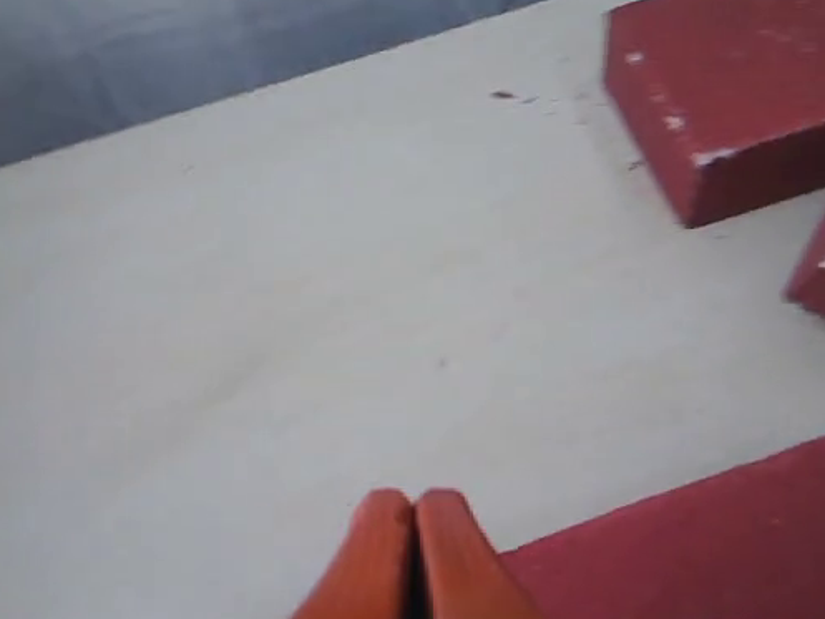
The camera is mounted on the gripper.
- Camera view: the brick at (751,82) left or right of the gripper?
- For the brick at (751,82), it's right.
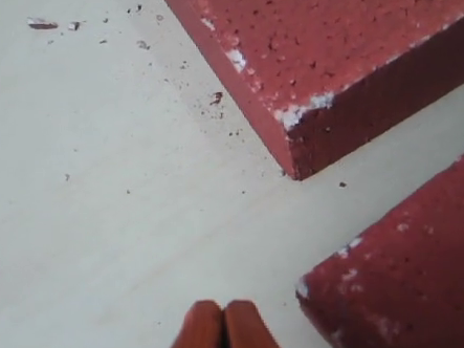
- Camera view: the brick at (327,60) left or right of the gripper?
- For the brick at (327,60), it's right.
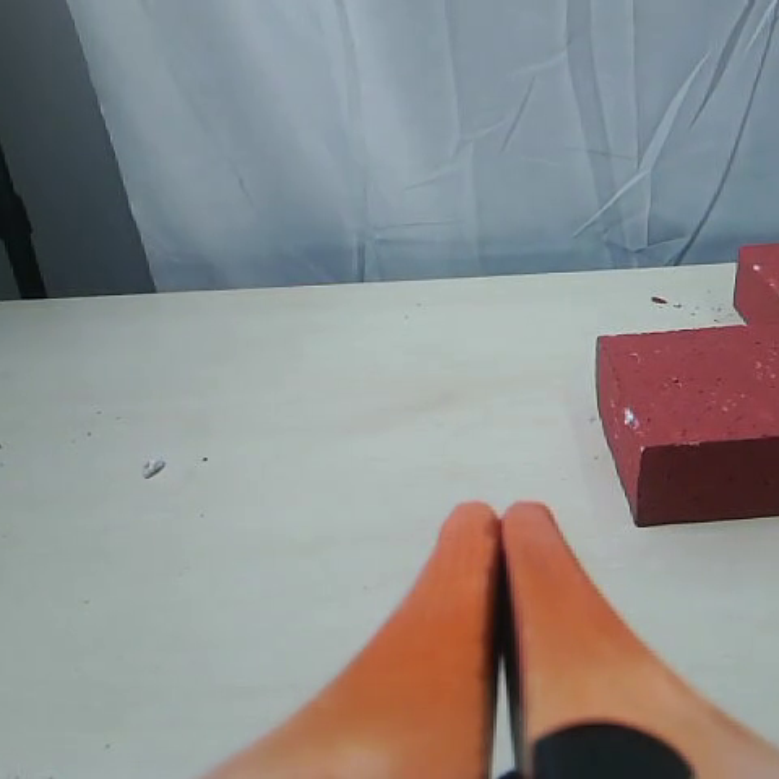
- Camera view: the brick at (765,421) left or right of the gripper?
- For the brick at (765,421), it's right.
